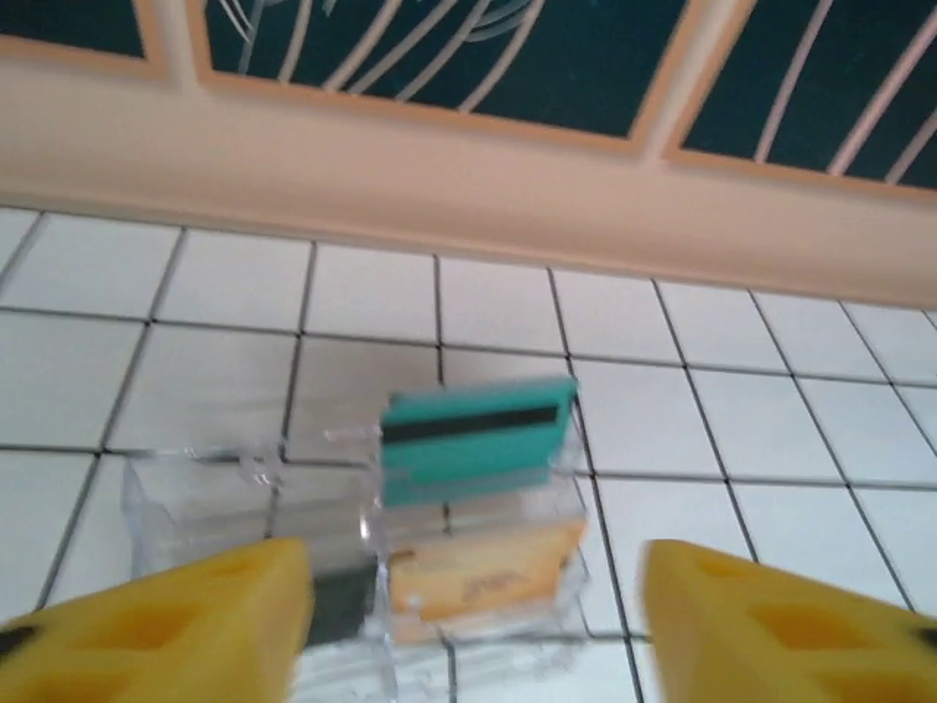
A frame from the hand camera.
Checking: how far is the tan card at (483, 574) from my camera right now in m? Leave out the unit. 0.265
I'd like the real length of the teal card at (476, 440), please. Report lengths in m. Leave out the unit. 0.091
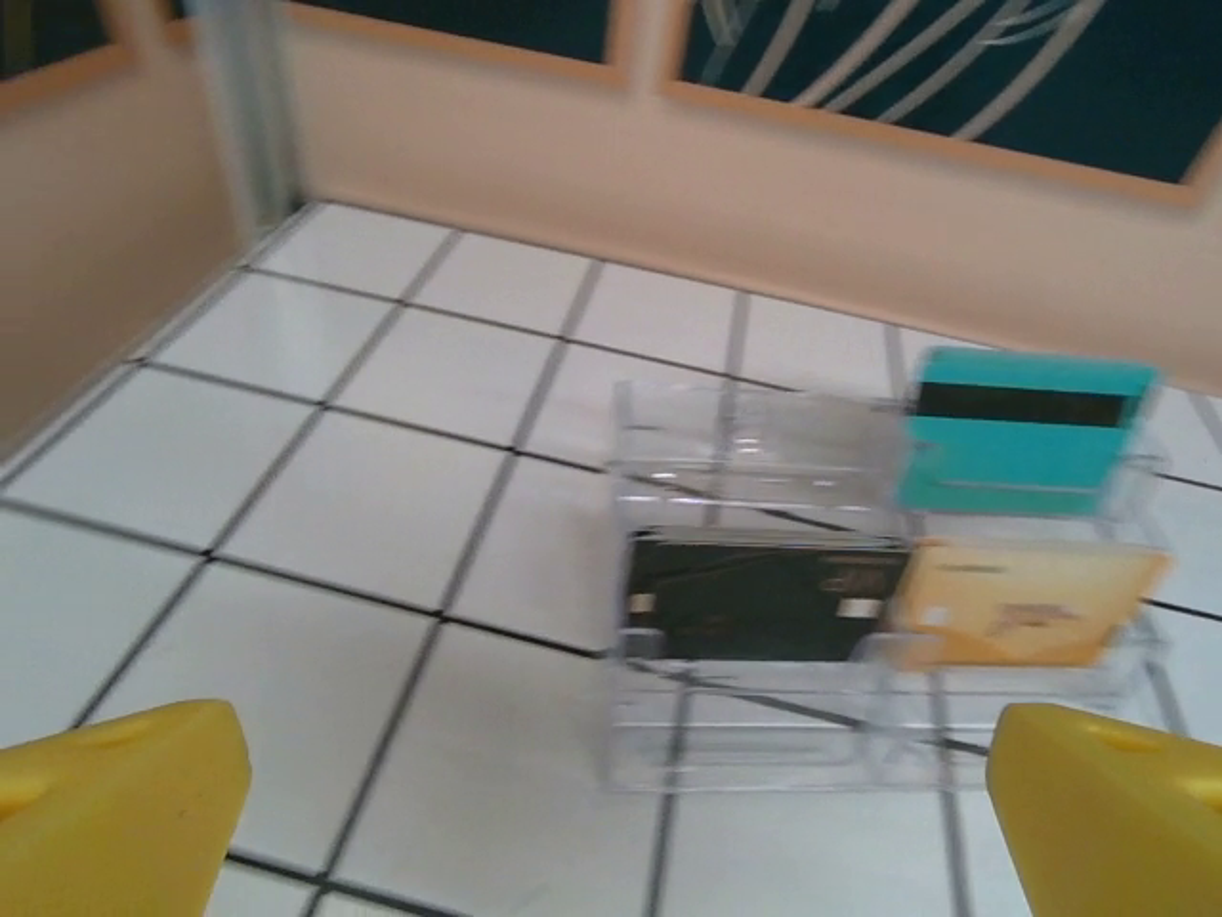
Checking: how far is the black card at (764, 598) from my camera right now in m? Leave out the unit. 0.248
